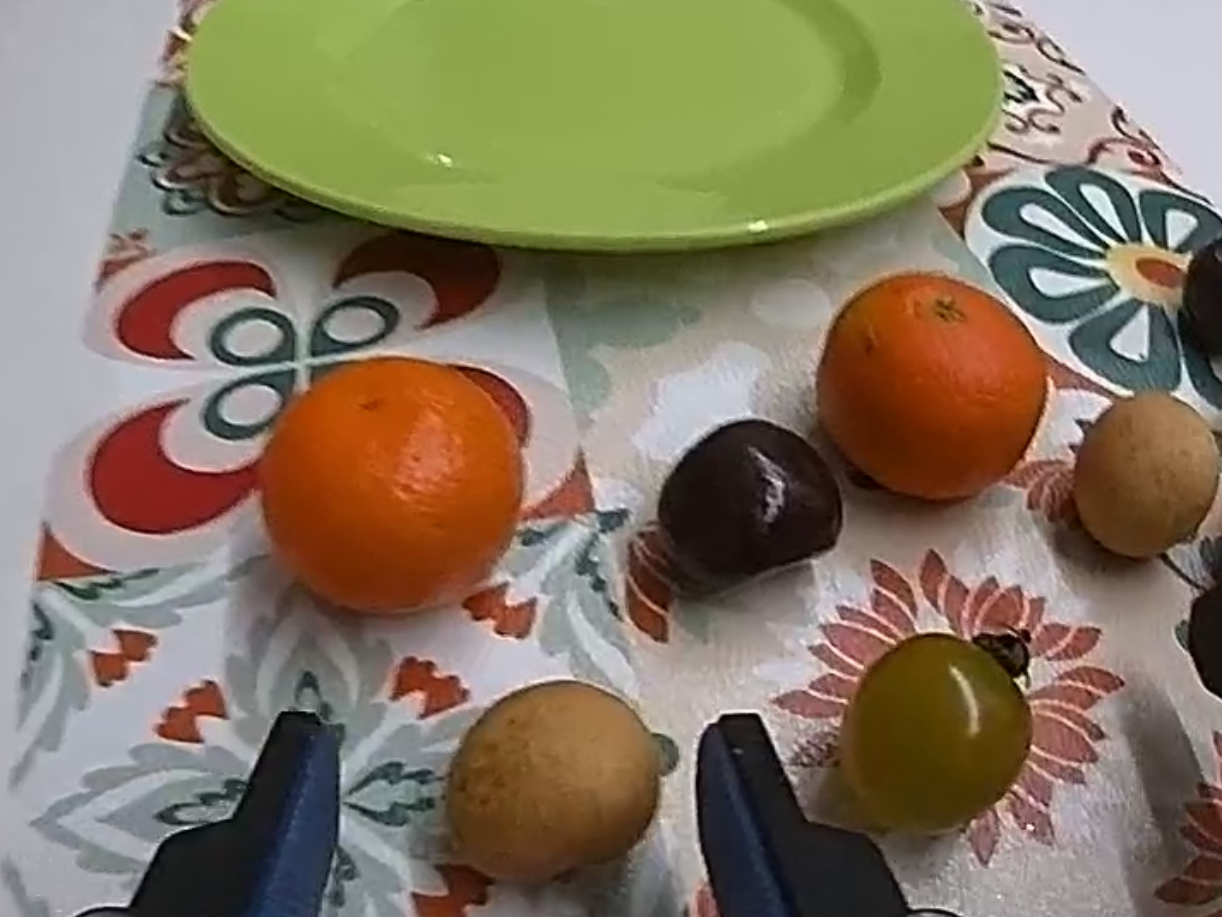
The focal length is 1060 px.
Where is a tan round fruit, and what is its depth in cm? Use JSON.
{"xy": [551, 789], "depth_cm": 12.3}
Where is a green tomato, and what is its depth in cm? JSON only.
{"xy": [941, 719], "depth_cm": 12.4}
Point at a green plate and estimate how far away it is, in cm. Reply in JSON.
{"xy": [532, 62], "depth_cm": 27.2}
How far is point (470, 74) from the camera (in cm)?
26.8
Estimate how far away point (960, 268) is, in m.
0.219
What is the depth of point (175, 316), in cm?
21.6
